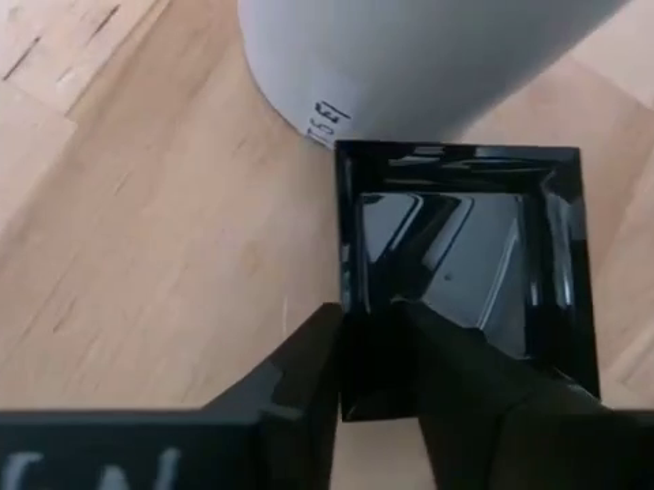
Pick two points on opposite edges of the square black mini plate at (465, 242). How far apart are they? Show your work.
Real size ≈ 5.8 cm
Opposite edges: (341, 281), (589, 275)
Size in pixels = sqrt((589 - 341)^2 + (281 - 275)^2) = 248 px
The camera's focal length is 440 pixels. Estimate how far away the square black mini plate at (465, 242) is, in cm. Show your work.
Distance = focal length * real size / size in pixels = 440 * 5.8 / 248 = 10.3 cm
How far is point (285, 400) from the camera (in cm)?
6.1
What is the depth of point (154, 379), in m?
0.105
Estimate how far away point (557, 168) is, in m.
0.104
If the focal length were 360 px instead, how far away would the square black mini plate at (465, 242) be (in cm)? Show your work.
Distance = focal length * real size / size in pixels = 360 * 5.8 / 248 = 8.4 cm
